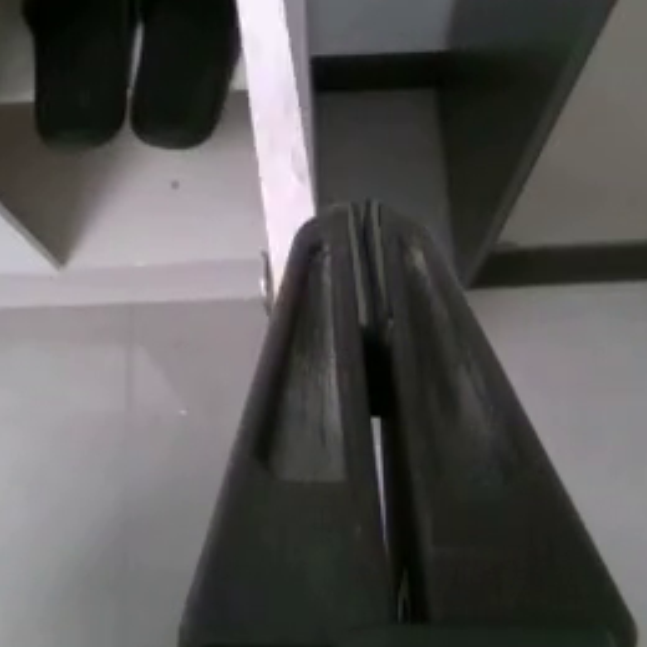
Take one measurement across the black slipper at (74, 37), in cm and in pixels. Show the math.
Actual size ~ 8.4 cm
Endpoints: (33, 35), (130, 42)
Size in pixels = sqrt((130 - 33)**2 + (42 - 35)**2) = 97 px
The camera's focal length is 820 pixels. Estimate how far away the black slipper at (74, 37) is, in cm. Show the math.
Depth = focal length * actual size / size in pixels = 820 * 8.4 / 97 = 71.0 cm
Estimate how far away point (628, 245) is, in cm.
92.5
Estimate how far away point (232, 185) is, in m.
0.958
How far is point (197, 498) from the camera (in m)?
1.027
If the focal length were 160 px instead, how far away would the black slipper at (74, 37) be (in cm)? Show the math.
Depth = focal length * actual size / size in pixels = 160 * 8.4 / 97 = 13.9 cm
